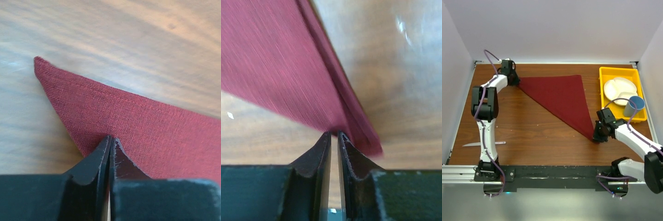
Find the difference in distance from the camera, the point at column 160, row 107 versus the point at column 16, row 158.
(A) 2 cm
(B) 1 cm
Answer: A
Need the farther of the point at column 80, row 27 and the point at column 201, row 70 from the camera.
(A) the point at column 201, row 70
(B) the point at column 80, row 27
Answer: A
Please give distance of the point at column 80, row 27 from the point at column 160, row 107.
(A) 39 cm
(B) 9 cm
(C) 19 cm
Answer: B
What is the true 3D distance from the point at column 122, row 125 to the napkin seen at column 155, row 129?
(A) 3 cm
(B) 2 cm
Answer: A
